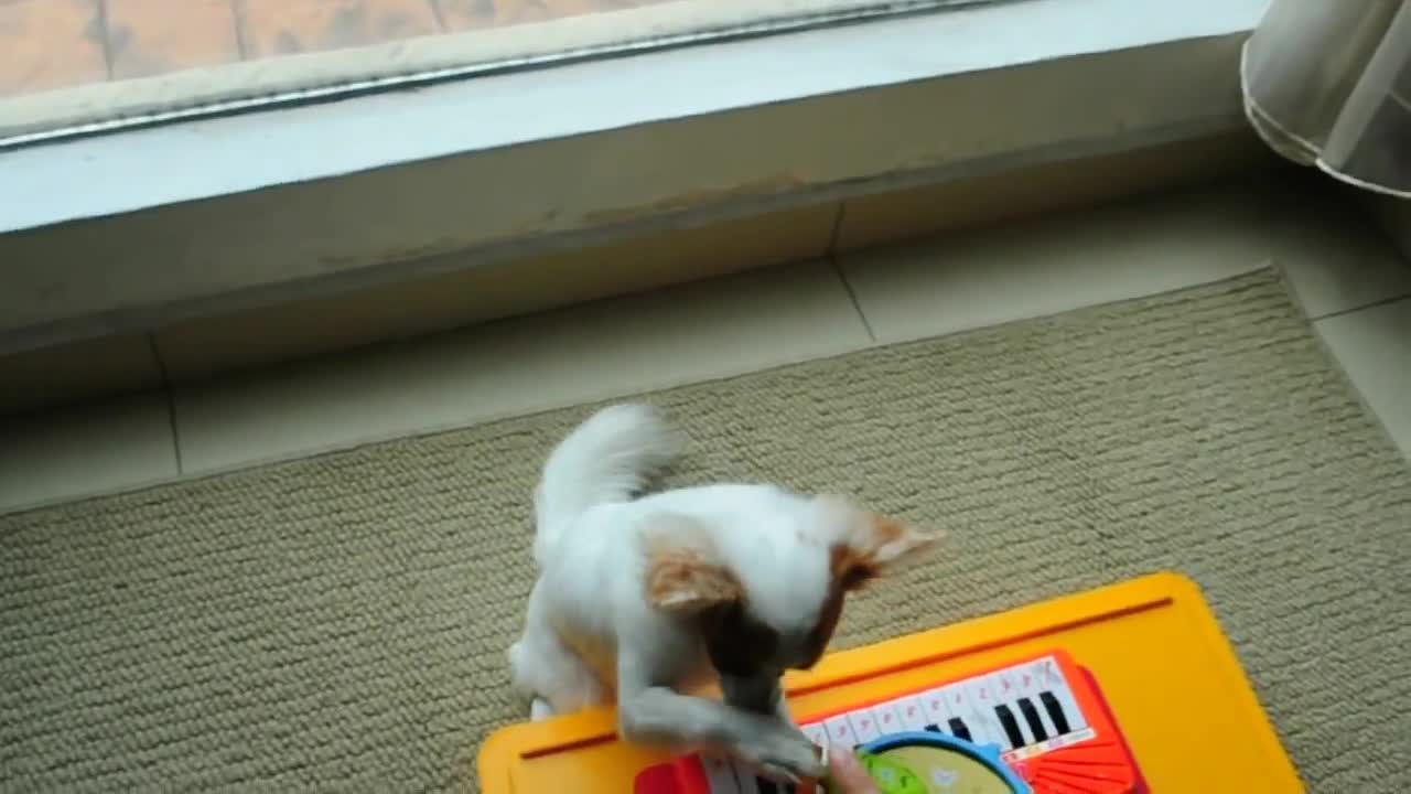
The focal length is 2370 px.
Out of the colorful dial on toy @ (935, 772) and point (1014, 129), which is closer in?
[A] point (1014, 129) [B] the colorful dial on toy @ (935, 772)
B
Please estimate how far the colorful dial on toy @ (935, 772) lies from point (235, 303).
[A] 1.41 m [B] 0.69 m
B
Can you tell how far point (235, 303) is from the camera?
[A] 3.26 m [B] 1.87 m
B
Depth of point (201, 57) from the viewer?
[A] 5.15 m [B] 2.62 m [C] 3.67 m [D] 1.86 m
D
